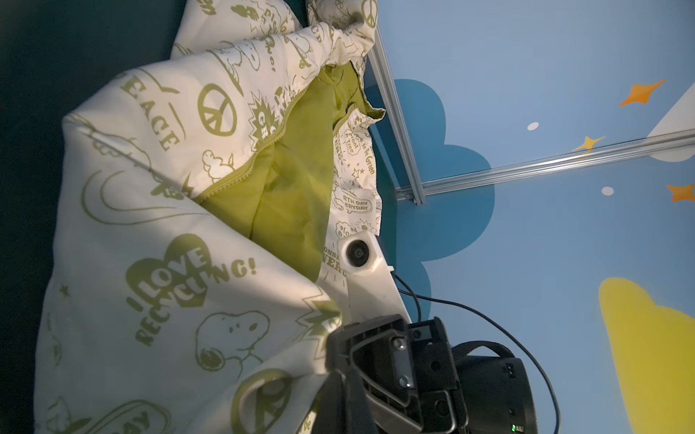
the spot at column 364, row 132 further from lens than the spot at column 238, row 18 Yes.
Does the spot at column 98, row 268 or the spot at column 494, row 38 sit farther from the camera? The spot at column 494, row 38.
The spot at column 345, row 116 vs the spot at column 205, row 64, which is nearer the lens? The spot at column 205, row 64.
